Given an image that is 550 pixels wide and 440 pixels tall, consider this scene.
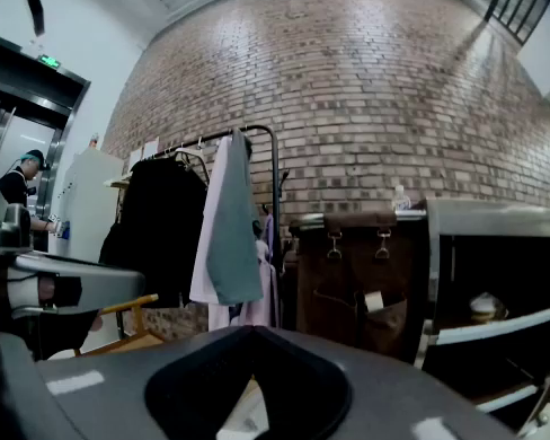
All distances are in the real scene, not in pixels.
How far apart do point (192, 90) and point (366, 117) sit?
4.504 feet

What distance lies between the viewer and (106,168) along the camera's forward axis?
115.4cm

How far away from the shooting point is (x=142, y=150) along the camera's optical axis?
1.25 metres

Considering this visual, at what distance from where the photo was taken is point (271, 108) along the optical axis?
97.4 centimetres

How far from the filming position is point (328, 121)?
2.861 ft

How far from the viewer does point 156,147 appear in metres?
1.19

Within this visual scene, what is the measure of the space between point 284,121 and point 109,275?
1064mm

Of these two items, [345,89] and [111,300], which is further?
[345,89]

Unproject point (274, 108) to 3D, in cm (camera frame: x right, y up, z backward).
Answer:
(0.8, 68.2, -96.7)

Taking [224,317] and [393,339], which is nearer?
[393,339]

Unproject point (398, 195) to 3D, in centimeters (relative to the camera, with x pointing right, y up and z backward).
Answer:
(43.9, 9.4, -54.8)

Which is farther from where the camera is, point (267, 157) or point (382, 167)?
point (267, 157)

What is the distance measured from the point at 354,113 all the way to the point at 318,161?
14.48 inches

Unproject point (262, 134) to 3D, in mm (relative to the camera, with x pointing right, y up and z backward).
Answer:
(-69, 503, -962)

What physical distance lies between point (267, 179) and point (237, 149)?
1.490 ft

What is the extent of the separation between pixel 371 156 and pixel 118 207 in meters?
1.91

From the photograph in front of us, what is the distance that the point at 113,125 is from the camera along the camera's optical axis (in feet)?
5.28

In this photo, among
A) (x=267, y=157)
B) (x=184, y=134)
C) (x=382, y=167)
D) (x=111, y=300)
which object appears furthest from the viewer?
(x=184, y=134)

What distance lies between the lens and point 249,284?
0.38 m

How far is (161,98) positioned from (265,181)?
1533 millimetres

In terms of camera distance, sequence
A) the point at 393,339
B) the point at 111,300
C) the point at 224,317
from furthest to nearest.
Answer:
the point at 224,317
the point at 393,339
the point at 111,300

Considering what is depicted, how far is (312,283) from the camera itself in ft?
1.29

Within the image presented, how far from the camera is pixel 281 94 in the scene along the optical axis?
38.35 inches
